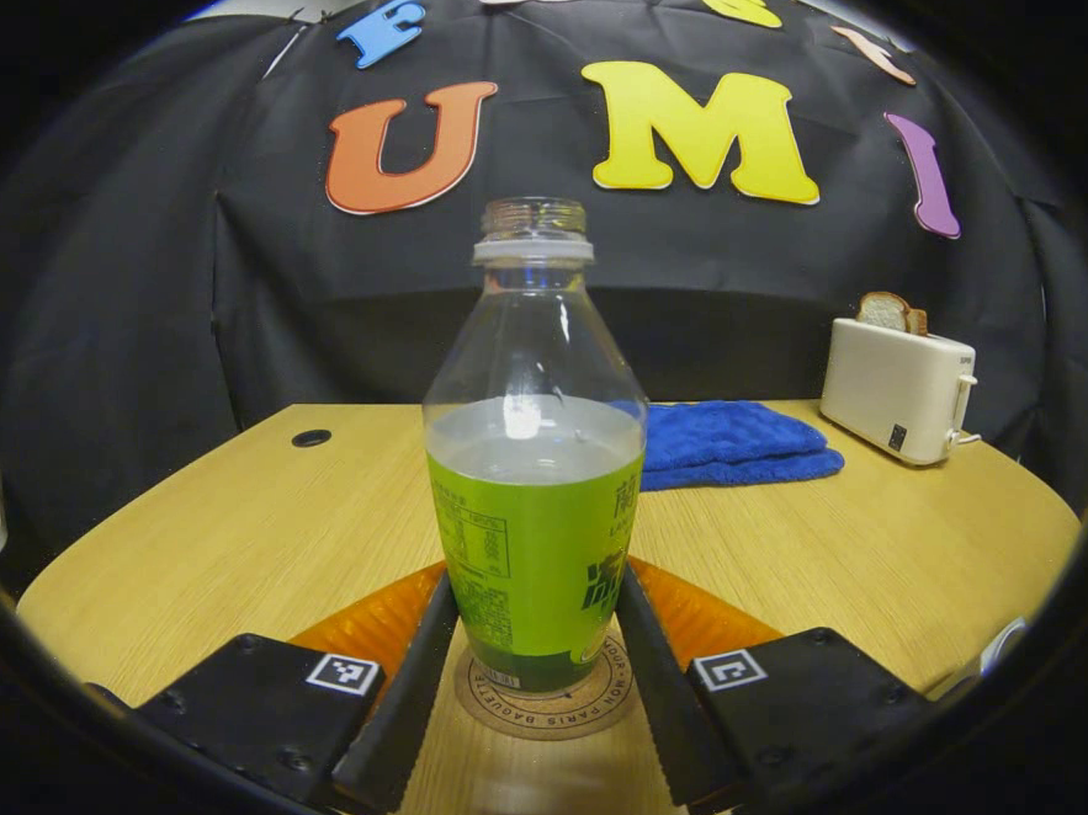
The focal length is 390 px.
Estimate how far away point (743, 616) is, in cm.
9.0
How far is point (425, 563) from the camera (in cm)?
22.8
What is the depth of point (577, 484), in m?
0.087
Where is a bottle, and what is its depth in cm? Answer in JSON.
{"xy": [535, 404], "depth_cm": 8.9}
